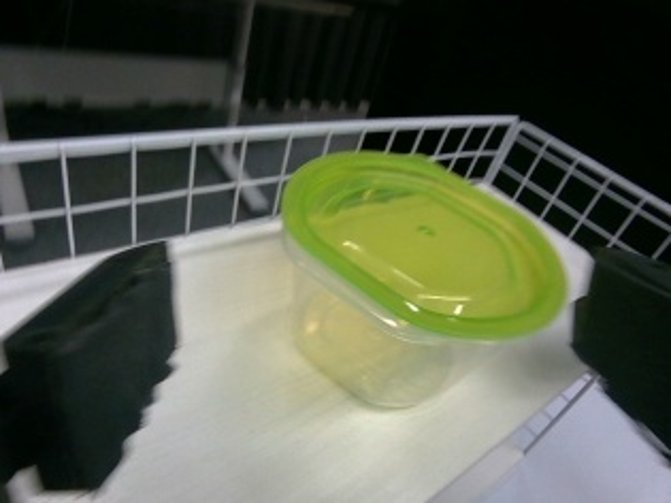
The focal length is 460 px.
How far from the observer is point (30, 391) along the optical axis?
58 millimetres

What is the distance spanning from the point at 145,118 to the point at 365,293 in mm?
1757

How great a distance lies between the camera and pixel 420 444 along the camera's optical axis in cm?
16.8

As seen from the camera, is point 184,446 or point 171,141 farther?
point 171,141

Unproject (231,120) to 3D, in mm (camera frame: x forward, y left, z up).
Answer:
(1840, 416, 522)

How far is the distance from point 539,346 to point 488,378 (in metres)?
0.045

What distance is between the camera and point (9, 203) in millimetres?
1425

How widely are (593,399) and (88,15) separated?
1675 mm

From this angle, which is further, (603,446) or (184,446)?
(603,446)

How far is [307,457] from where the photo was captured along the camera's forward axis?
0.153 m

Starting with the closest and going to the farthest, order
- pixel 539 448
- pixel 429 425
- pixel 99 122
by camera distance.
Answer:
1. pixel 429 425
2. pixel 539 448
3. pixel 99 122

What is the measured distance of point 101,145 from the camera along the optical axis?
179 millimetres

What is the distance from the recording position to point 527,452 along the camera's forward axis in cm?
41.5

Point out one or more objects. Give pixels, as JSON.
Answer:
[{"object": "tub", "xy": [422, 273]}]

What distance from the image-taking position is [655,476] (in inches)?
17.23

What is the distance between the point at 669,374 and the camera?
0.072 metres

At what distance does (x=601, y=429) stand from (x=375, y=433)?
1.345 ft

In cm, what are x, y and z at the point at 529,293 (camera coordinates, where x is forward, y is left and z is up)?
(16.0, -6.7, -1.4)
